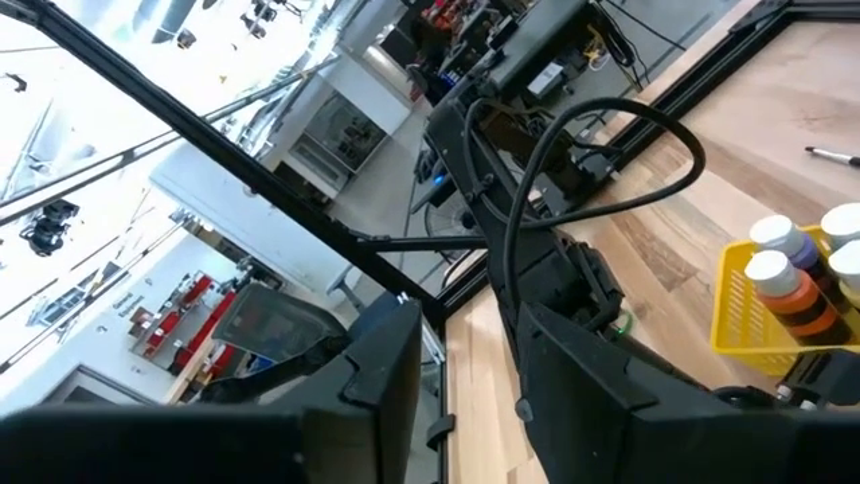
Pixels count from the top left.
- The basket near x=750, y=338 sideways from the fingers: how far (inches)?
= 10.0 to the right
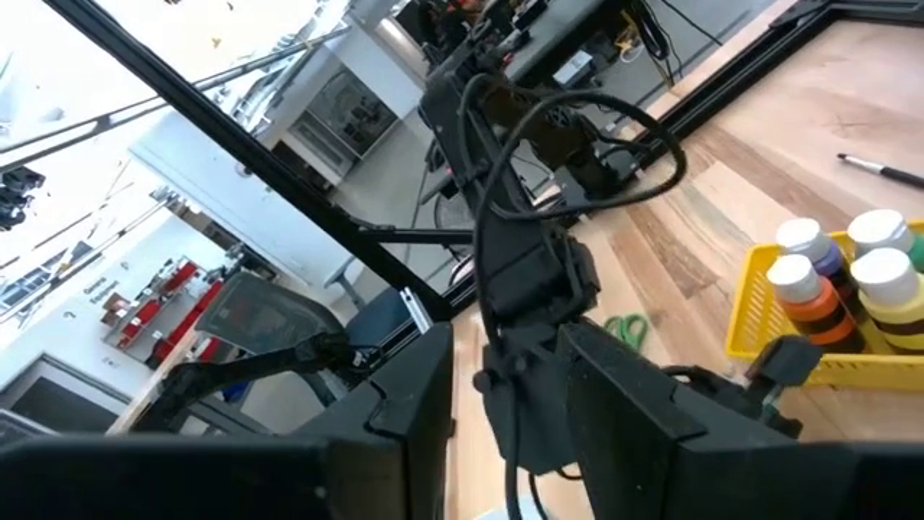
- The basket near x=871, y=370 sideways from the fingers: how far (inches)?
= 9.8 to the right
